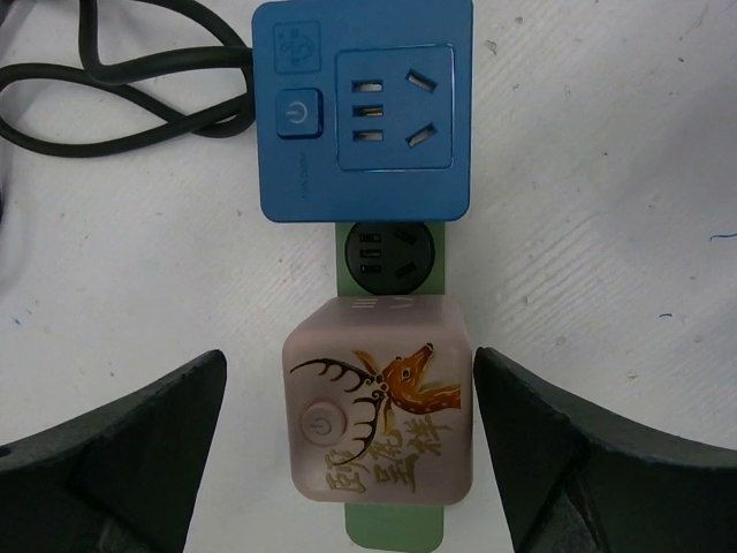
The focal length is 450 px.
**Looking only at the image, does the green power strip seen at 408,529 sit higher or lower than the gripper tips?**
Lower.

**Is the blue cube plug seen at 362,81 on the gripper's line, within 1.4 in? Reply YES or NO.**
NO.

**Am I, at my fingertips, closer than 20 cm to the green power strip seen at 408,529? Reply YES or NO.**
YES.

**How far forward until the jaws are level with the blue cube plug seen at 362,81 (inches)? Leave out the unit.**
1.5

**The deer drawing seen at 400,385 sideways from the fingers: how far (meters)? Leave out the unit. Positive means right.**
0.015

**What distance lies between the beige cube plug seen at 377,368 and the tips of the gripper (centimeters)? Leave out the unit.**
2.0

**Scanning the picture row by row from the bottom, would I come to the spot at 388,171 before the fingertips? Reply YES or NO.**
NO.

